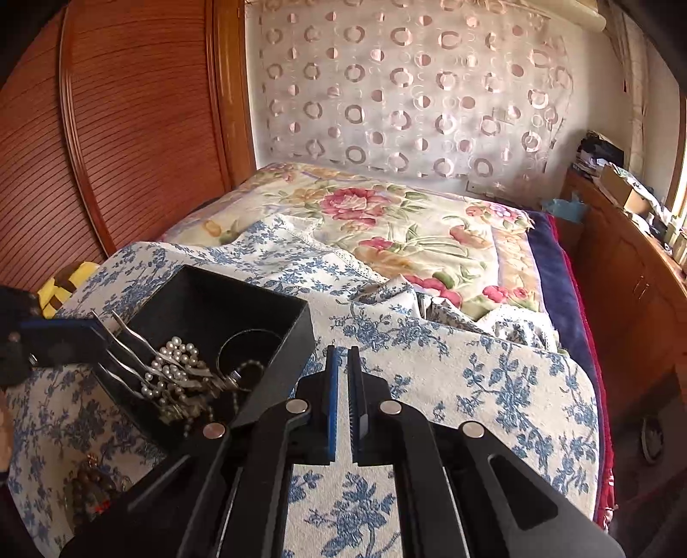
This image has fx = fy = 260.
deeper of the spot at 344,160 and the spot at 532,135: the spot at 344,160
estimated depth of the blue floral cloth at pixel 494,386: 18 cm
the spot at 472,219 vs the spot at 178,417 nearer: the spot at 178,417
